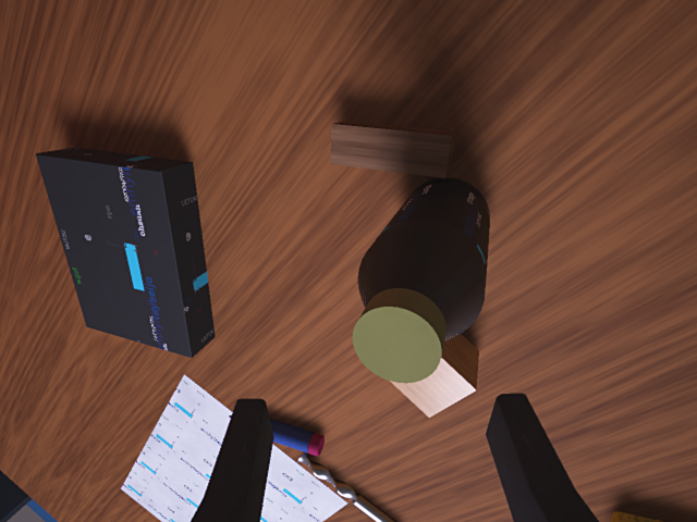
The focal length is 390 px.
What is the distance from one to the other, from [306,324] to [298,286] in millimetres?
35

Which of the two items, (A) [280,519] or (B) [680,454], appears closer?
(B) [680,454]

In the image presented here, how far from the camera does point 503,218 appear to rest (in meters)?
0.237

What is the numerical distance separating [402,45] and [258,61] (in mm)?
92

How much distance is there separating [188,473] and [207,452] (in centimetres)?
6.1

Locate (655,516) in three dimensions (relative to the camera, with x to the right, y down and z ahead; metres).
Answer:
(0.221, 0.184, 0.284)

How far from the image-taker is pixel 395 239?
156mm

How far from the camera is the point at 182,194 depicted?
28.9cm

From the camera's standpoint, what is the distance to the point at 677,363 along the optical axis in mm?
237

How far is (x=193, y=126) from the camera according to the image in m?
0.283

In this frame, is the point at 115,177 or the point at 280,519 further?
the point at 280,519

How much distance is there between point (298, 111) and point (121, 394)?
1.300ft

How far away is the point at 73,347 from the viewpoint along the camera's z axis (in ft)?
1.476

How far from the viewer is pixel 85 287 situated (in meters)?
0.344

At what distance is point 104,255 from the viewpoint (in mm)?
319

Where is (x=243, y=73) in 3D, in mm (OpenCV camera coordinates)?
(-68, -121, 255)

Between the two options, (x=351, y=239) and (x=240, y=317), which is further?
(x=240, y=317)
